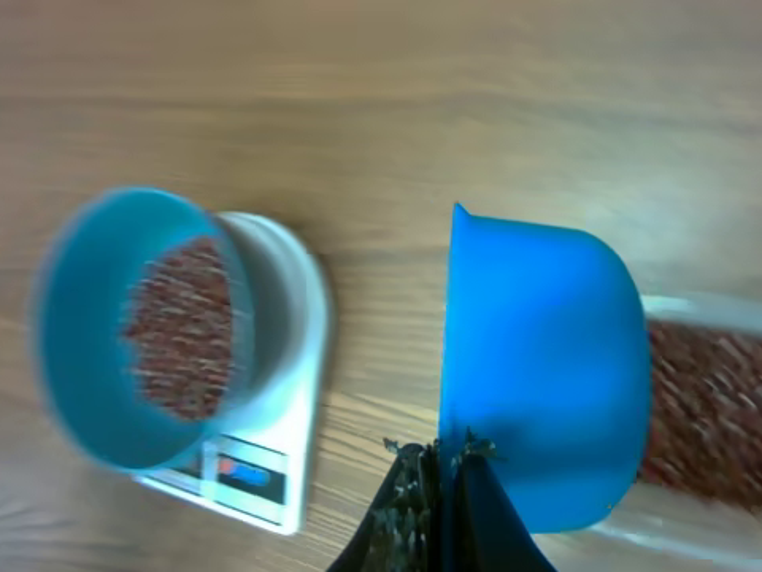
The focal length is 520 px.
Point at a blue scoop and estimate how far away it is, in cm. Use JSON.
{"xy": [545, 375], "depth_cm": 9.7}
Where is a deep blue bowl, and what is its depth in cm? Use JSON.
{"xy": [138, 221], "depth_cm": 33.9}
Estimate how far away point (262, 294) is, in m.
0.298
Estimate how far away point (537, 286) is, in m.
0.104
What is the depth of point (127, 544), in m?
0.425
